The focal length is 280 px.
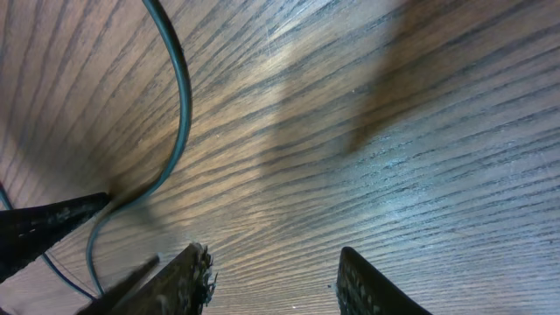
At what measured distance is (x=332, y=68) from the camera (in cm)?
9.7

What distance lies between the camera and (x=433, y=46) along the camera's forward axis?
0.084 metres

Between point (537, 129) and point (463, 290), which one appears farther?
point (463, 290)

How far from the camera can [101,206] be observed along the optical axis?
185mm

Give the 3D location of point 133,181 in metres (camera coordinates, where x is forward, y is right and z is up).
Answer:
(0.170, -0.087, -0.015)

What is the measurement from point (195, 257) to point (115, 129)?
10.2 centimetres

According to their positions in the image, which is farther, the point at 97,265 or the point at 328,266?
the point at 97,265

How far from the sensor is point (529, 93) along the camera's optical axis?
0.082 m

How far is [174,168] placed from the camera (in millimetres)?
151

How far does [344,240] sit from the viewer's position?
139 millimetres

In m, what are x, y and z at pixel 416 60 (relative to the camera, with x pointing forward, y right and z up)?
(0.087, 0.043, 0.029)

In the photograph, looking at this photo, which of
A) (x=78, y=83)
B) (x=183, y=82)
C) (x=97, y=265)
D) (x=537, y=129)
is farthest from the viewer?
(x=97, y=265)

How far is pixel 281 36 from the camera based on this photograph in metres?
0.097

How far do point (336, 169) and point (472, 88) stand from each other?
54mm

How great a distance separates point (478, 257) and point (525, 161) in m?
0.049

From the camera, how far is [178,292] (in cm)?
6.4

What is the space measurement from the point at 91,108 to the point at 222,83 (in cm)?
8.2

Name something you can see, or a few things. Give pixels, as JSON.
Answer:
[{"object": "thin dark cord", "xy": [185, 98]}]
